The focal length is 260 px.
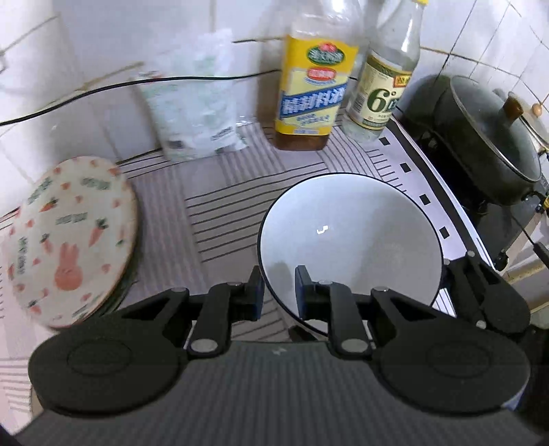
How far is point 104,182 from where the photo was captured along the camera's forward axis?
248 mm

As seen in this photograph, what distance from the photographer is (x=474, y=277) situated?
135mm

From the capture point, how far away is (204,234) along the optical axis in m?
0.27

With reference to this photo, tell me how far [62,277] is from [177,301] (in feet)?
0.78

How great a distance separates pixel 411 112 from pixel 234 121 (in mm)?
394

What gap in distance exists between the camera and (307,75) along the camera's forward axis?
236 millimetres

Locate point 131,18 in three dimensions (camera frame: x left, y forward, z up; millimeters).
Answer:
(140, 160, 185)

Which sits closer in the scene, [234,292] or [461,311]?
[234,292]

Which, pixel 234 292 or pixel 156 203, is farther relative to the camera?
pixel 156 203

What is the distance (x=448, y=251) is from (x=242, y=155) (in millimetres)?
314

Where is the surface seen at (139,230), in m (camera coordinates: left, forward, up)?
(0.135, 0.223, -0.017)

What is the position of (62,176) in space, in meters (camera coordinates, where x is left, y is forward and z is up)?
(0.272, 0.235, 0.046)

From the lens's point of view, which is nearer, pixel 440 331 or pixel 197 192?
pixel 440 331

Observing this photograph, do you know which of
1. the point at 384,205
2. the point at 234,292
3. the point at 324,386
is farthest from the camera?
the point at 384,205

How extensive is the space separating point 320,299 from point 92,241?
10.04 inches

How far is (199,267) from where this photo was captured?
0.833 ft

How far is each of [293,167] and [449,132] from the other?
11.15 inches

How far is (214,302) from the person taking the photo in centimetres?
8.2

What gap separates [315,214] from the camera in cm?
17.8

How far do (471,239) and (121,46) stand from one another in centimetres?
52.2

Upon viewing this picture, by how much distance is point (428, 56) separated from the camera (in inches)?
13.99

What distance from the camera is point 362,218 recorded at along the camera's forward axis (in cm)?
19.3

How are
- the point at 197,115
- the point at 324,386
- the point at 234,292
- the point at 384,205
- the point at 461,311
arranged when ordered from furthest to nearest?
the point at 197,115, the point at 384,205, the point at 461,311, the point at 234,292, the point at 324,386
